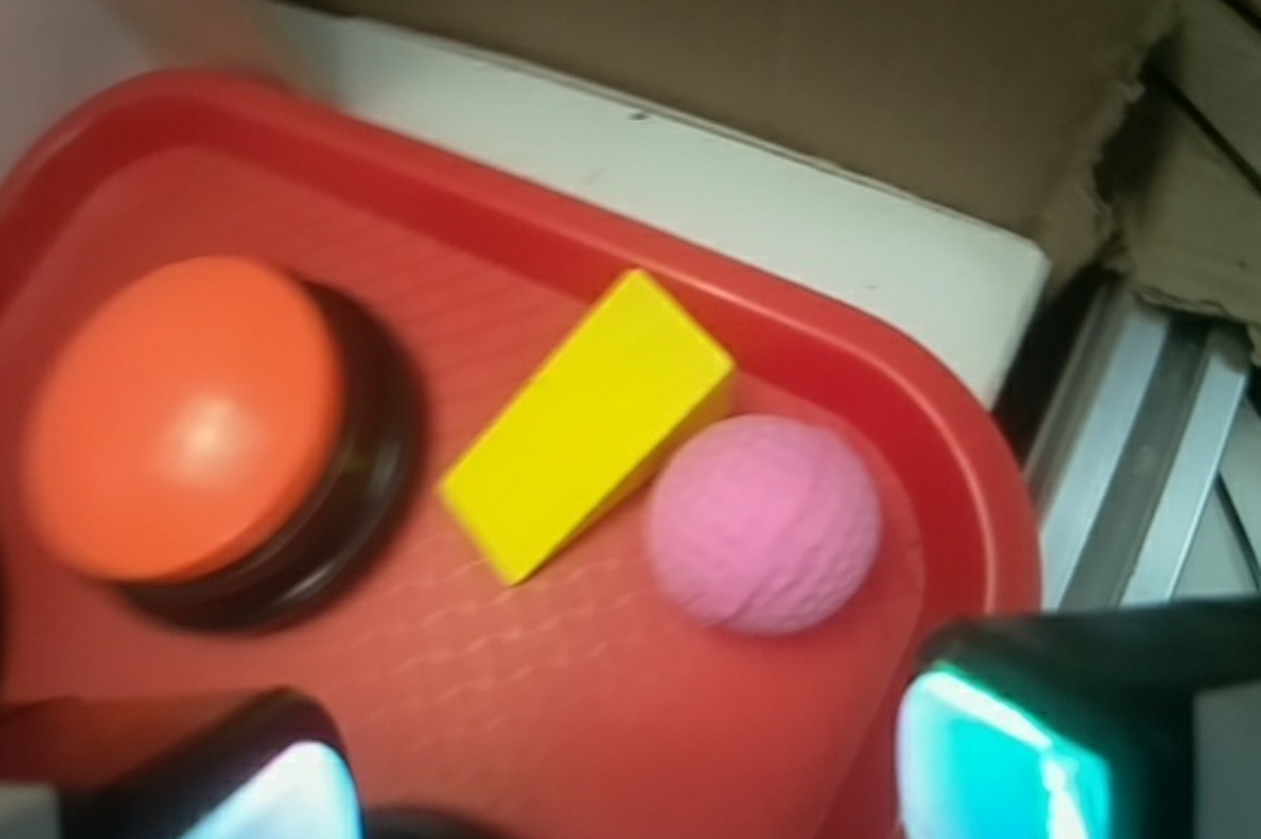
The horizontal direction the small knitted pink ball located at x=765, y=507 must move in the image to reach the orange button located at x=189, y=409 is left.
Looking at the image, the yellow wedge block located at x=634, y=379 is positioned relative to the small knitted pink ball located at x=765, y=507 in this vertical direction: up.
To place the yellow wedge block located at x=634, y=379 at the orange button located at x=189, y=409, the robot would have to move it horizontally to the left in the image.
